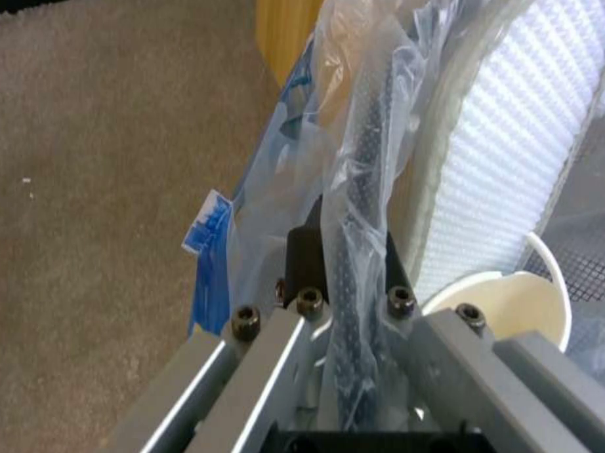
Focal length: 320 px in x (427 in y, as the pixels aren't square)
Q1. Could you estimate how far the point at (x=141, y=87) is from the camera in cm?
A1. 63.2 cm.

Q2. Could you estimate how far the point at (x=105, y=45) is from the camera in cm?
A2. 65.8 cm.

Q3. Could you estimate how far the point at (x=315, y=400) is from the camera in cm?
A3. 9.3 cm.

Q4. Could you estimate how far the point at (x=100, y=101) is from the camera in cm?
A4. 60.8 cm.

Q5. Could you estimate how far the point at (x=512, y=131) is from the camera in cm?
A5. 13.6 cm.

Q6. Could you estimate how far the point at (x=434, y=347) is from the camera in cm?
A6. 8.3 cm.

